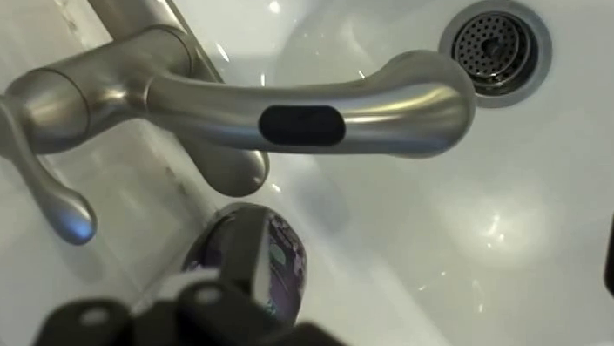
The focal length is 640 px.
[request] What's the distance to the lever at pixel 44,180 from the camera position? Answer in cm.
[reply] 31 centimeters
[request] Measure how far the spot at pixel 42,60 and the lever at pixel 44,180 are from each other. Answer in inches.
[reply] 8 inches
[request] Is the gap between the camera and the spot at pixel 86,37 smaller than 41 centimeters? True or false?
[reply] false
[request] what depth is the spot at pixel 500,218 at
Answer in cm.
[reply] 71 centimeters
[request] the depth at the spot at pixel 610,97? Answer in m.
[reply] 0.64 meters
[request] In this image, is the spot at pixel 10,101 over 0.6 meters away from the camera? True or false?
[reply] false
